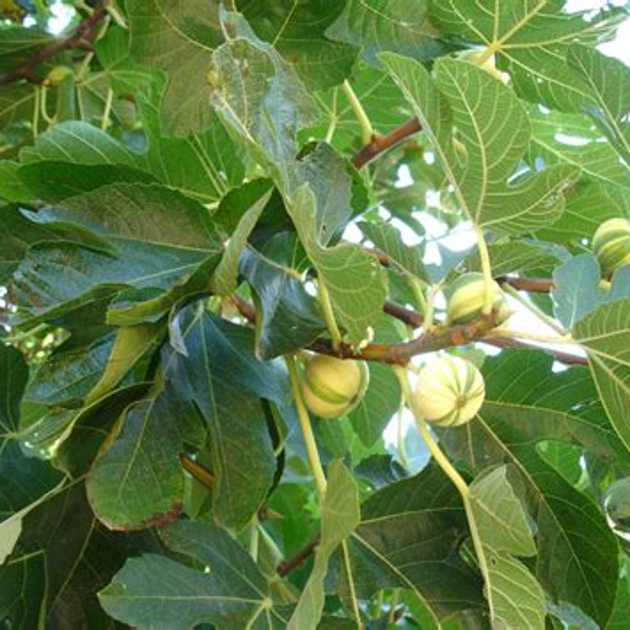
Operator: would the unripe fig at (x=448, y=391) be more than 1.8 centimeters across
Robot: Yes.
Operator: how far away is the twig at (x=423, y=343) from the camera in this shot
Robot: About 80.4 centimeters.
Operator: Depth estimate for the unripe fig at (x=448, y=391), please.
Robot: About 81.0 centimeters.
